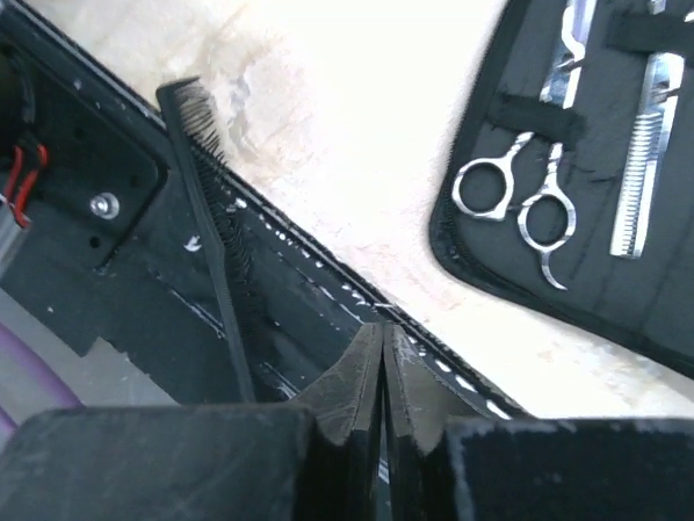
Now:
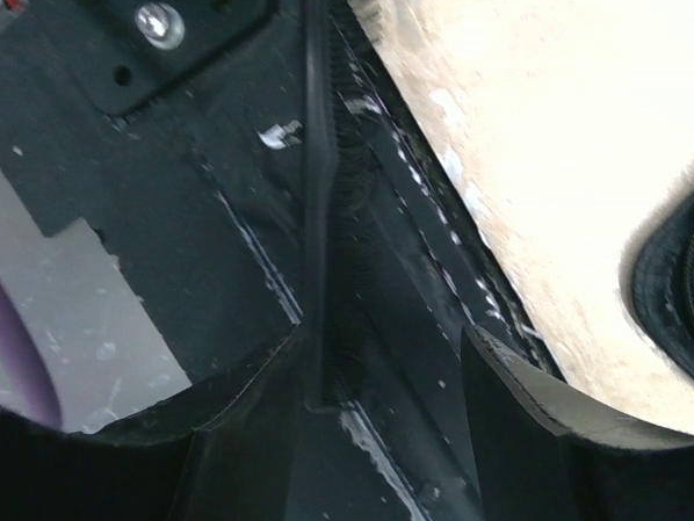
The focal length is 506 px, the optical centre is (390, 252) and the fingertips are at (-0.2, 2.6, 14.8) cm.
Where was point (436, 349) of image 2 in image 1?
[335, 339]
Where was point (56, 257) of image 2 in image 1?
[91, 368]
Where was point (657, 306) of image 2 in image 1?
[452, 260]
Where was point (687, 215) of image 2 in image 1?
[443, 196]
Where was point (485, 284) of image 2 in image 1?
[349, 286]
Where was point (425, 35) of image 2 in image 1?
[256, 151]
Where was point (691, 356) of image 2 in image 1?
[489, 283]
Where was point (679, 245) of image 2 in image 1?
[445, 217]
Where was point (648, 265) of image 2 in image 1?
[435, 236]
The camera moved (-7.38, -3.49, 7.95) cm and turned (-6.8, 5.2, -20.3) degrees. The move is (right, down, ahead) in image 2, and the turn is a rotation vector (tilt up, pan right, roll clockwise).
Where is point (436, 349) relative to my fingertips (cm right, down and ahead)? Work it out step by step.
In image 1: (335, 339)
Lens distortion: small
Corrected for the turn = (335, 339) rotated by (6.8, -5.2, 20.3) degrees = (273, 248)
Disparity in x = 273 − 436 = -163 px
Pixels from centre = 273 − 390 = -117 px
Depth = (focal length × move right − pixels from centre × move ahead) / disparity = (506 × (-7.38) − (-117) × 7.95) / (-163) = (-3734.28 − (-930.15)) / (-163) = -2804.13 / (-163) = 17.2 cm
Right of the camera = (x − centre x) × depth / focal length = (436 − 390) × 17.2 / 506 = 1.6 cm
Down from the camera = (y − centre y) × depth / focal length = (349 − 252) × 17.2 / 506 = 3.3 cm
From the fingertips = (right, down, depth) − fingertips = (1.6, 3.3, 17.2) − (-0.2, 2.6, 14.8) = (1.8, 0.7, 2.4) cm
Between the fingers? no
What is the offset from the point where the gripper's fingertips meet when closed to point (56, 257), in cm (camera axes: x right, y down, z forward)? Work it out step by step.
In image 1: (91, 368)
Lens distortion: small
Corrected for the turn = (91, 368) rotated by (6.8, -5.2, 20.3) degrees = (16, 188)
Disparity in y = 188 − 257 = -69 px
Pixels from centre = 188 − 252 = -64 px
Depth = (focal length × move down − pixels from centre × move ahead) / disparity = (506 × (-3.49) − (-64) × 7.95) / (-69) = (-1765.94 − (-508.8)) / (-69) = -1257.14 / (-69) = 18.2 cm
Right of the camera = (x − centre x) × depth / focal length = (56 − 390) × 18.2 / 506 = -12.0 cm
Down from the camera = (y − centre y) × depth / focal length = (257 − 252) × 18.2 / 506 = 0.2 cm
From the fingertips = (right, down, depth) − fingertips = (-12.0, 0.2, 18.2) − (-0.2, 2.6, 14.8) = (-11.8, -2.4, 3.4) cm
Between the fingers? no
